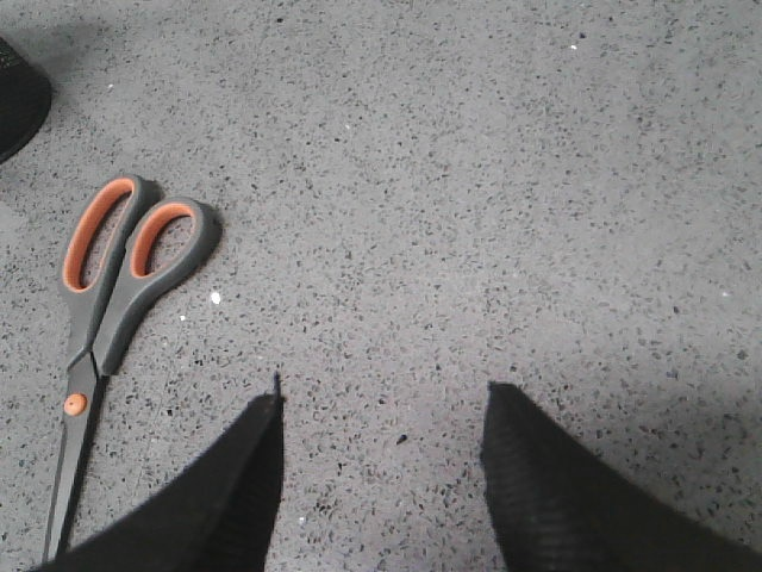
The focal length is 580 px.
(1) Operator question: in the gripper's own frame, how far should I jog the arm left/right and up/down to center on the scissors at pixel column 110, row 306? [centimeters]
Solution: left 12.9, down 4.2
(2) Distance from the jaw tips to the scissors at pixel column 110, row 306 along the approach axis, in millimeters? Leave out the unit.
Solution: 159
